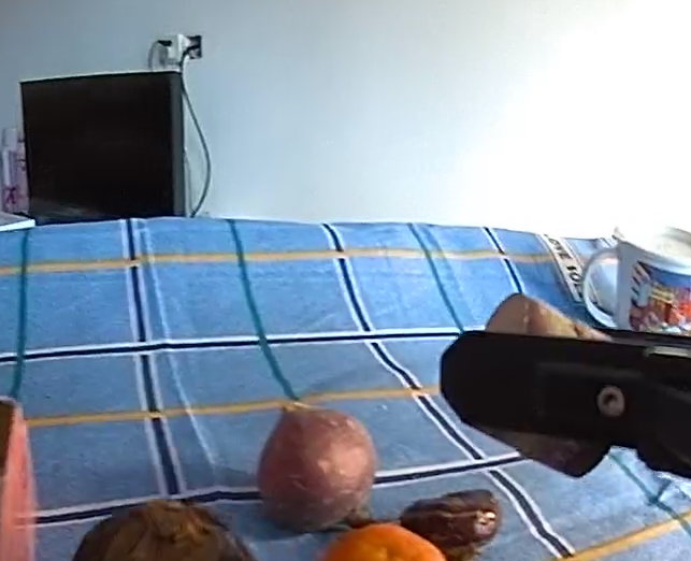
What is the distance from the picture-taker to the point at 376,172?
5.028ft

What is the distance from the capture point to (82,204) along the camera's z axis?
1903 millimetres

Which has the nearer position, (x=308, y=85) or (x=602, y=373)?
(x=602, y=373)

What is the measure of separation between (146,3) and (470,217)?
3.787 feet

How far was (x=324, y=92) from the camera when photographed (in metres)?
1.563

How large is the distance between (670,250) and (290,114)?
1.259m

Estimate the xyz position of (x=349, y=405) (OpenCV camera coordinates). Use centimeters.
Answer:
(0.3, 6.8, 36.0)

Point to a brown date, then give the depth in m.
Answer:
(450, 519), 0.232 m

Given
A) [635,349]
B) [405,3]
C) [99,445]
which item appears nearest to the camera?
[635,349]

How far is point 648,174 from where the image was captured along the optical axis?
120.8 centimetres

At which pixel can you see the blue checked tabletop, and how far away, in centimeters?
(160, 336), 40.3 centimeters

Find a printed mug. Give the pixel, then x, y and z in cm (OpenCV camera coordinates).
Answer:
[654, 283], at (25.0, -1.0, 48.8)

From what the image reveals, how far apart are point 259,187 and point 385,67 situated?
49.2cm

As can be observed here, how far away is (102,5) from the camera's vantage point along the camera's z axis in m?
1.933

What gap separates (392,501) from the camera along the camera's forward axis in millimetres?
278

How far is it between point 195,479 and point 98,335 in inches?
6.31

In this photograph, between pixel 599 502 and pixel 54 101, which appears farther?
pixel 54 101

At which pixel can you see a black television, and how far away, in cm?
(103, 148), 178.7 cm

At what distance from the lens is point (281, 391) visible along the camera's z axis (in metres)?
0.367

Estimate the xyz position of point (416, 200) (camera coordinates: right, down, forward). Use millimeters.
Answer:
(166, -184, 1494)

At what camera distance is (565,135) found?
1.281m

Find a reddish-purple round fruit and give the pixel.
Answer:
(313, 468)
